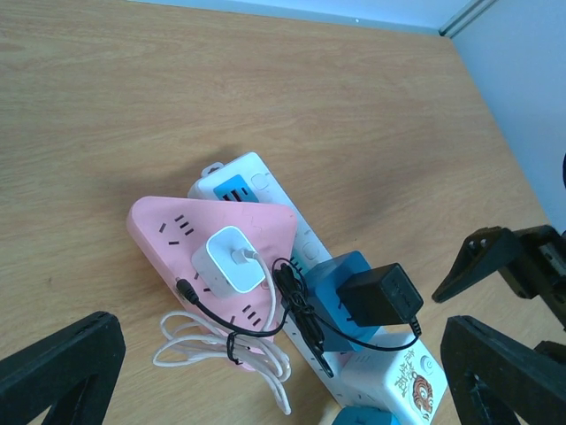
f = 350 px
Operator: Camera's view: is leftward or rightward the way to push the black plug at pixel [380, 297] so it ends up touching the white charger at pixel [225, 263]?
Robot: leftward
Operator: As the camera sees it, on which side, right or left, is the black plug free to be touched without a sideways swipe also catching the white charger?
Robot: right
